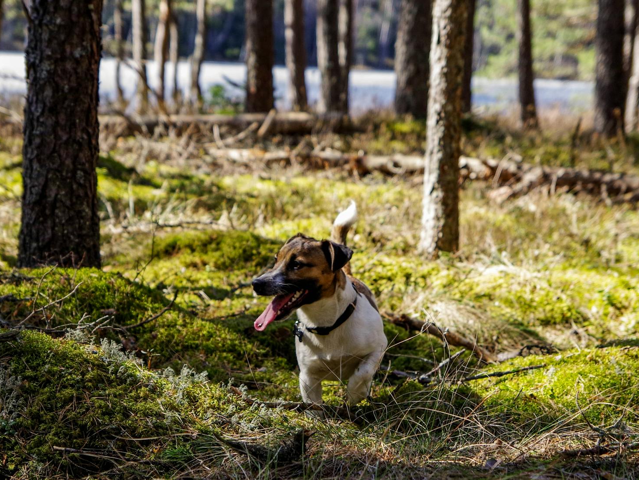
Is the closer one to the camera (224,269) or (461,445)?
(461,445)

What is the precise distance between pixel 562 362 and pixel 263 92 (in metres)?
10.8

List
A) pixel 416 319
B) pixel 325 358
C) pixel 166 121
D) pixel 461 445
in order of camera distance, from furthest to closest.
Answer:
pixel 166 121, pixel 416 319, pixel 325 358, pixel 461 445

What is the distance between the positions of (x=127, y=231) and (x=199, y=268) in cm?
129

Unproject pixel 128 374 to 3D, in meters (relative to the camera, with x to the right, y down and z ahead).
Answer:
(-1.05, 0.74, 3.08)

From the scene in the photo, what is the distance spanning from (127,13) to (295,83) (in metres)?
47.4

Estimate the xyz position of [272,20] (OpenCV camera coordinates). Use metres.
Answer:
(-1.11, -5.13, 13.27)

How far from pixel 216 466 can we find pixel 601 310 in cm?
420

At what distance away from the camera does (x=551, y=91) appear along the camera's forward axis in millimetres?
36861

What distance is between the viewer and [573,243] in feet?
23.3

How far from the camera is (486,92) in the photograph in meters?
34.4

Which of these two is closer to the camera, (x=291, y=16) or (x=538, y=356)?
(x=538, y=356)

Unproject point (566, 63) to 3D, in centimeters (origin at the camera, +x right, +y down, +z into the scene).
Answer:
(2335, -1674, 5482)

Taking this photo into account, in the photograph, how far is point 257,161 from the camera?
402 inches

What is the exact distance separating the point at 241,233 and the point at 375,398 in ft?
9.97

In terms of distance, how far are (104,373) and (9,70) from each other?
19676mm

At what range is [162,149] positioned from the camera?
1020cm

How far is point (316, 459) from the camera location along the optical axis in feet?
8.68

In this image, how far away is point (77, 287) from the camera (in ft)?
12.3

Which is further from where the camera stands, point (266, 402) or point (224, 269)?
point (224, 269)

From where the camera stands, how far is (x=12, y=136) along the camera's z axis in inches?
418

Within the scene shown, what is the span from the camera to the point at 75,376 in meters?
2.92

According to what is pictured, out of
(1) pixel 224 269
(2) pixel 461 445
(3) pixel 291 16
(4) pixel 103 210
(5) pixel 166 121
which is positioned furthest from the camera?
(3) pixel 291 16
